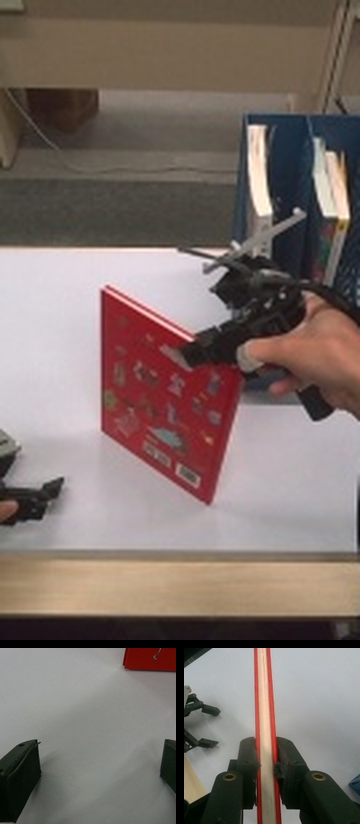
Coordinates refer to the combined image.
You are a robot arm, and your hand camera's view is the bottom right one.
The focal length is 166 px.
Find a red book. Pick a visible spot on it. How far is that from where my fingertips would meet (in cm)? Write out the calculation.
Where the fingertips would meet: at (262, 748), depth ≈ 11.2 cm
Red book: at (264, 705), depth ≈ 11.1 cm
Ahead = object depth − fingertip depth = 11.1 − 11.2 = -0.1 cm
Right of the fingertips ≈ 0.1 cm
Down from the fingertips ≈ -2.9 cm
Straight-line distance = √(ahead² + right² + down²) = √((-0.1)² + 0.1² + (-2.9)²) = 2.9 cm
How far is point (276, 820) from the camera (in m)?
0.08
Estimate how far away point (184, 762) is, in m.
0.39
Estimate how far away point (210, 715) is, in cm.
40.7
